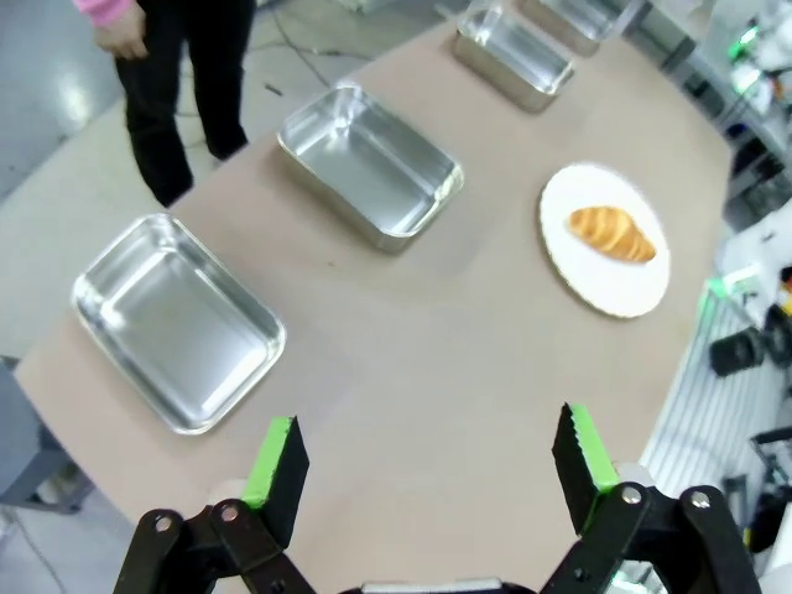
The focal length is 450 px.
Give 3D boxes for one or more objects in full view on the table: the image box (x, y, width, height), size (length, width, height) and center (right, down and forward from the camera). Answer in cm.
- silver metal tray: [72, 214, 214, 220], [18.4, 13.5, 4.6], [-20.2, 2.2, 37.3] cm
- silver metal tray: [278, 83, 185, 169], [18.7, 13.9, 5.2], [-3.5, -14.2, 47.5] cm

